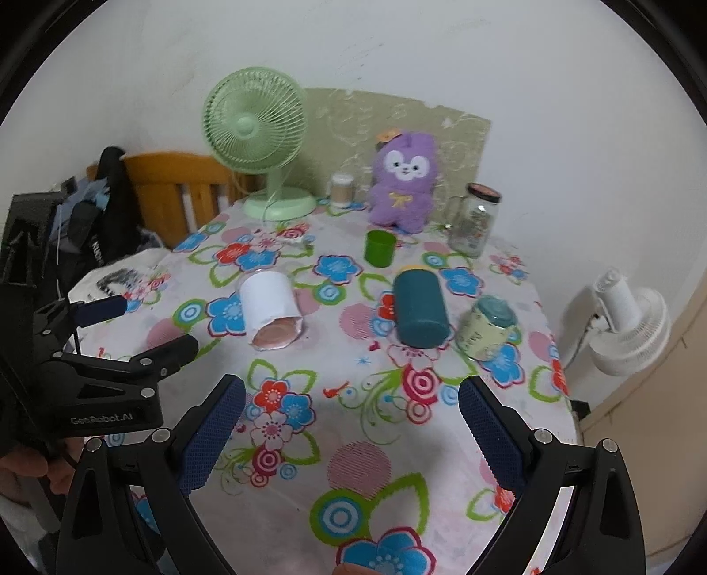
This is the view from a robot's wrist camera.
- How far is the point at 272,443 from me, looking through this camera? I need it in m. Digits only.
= 0.227
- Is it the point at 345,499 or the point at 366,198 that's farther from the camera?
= point at 366,198
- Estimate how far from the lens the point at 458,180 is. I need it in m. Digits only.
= 0.558
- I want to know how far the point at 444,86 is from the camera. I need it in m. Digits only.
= 0.422
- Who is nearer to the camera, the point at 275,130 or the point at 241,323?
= point at 241,323
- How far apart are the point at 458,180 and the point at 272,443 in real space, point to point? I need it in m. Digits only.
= 0.624
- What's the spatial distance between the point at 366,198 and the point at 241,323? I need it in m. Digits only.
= 0.461
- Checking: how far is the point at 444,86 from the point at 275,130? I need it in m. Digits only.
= 0.371
